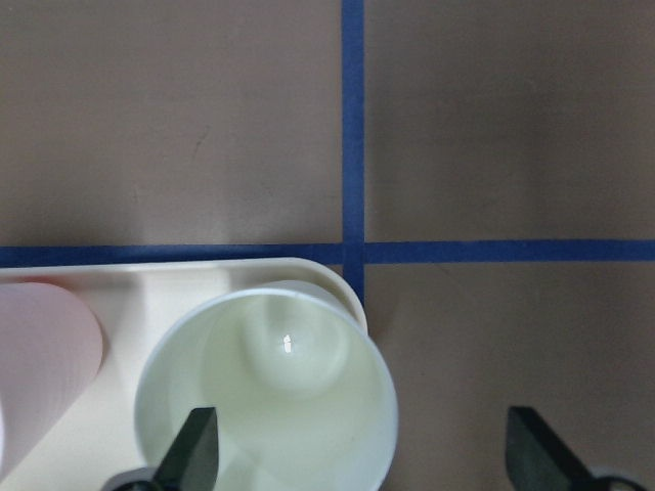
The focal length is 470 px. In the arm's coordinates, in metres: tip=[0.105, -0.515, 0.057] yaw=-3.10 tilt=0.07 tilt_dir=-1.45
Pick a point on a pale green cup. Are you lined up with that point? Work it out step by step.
Pale green cup: pixel (277, 398)
Spot straight below the gripper: (359, 371)
Offset right in the picture: about -0.038 m
Offset up in the picture: about -0.014 m
Picture right, in the arm's axes = (cos(yaw), sin(yaw)) = (cos(-3.10), sin(-3.10)) = (-0.999, -0.042)
Picture up, in the arm's axes = (-sin(yaw), cos(yaw)) = (0.042, -0.999)
Move = offset right * picture right + offset up * picture up = -0.038 * (-0.999, -0.042) + (-0.014) * (0.042, -0.999) = (0.037, 0.016) m
New position = tip + move = (0.105, -0.515) + (0.037, 0.016) = (0.142, -0.499) m
Length of the move = sqrt(0.037^2 + 0.016^2) = 0.040 m
Lined up (within 0.02 m)? 0.040 >= 0.02, so no
